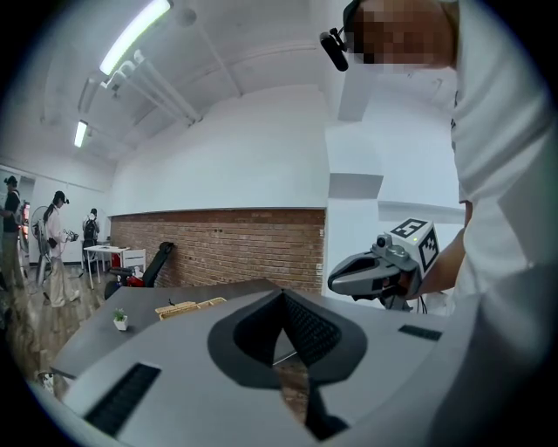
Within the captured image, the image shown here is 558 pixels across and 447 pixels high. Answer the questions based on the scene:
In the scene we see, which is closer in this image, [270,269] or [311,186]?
[311,186]

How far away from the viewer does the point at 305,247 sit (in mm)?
1196

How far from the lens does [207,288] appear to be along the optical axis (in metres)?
0.88

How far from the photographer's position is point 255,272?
4.153 ft

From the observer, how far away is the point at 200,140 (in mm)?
1418

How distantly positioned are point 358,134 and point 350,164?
310 mm

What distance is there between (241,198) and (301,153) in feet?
2.31

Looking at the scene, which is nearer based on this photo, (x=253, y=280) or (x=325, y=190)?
(x=325, y=190)

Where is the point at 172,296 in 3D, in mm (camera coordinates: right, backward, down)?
(-704, -652, 472)

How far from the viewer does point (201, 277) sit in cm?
138.1

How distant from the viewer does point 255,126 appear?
1266 millimetres

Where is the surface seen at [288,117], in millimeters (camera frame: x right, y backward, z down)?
(85, -1206, -1164)

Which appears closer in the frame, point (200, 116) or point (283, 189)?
point (283, 189)

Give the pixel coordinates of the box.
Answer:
(189, 306)

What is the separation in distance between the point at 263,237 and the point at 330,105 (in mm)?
1537

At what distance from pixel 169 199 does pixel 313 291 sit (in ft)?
6.66

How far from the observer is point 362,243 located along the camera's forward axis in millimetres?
928

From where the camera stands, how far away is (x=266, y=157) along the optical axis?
1201mm
